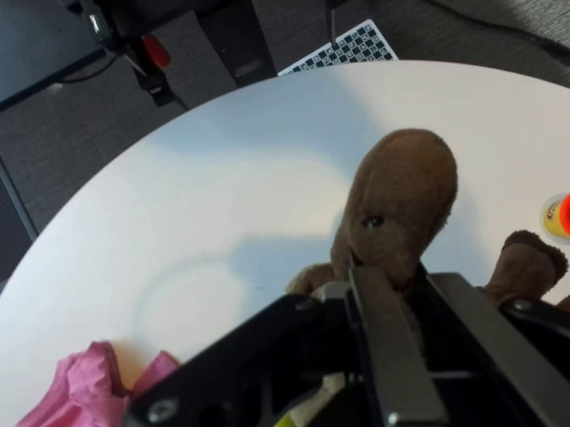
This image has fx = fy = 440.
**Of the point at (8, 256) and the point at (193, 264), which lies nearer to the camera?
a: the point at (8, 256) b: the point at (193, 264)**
b

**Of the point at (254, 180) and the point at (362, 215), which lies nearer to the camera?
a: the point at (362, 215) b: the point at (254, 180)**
a

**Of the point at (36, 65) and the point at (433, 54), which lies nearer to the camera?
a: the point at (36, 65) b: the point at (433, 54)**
a

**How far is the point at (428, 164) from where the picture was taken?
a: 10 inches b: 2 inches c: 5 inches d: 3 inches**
c

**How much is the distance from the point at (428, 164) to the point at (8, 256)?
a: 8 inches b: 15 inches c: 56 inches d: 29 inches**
c

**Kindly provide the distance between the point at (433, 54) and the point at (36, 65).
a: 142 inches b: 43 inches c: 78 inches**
b

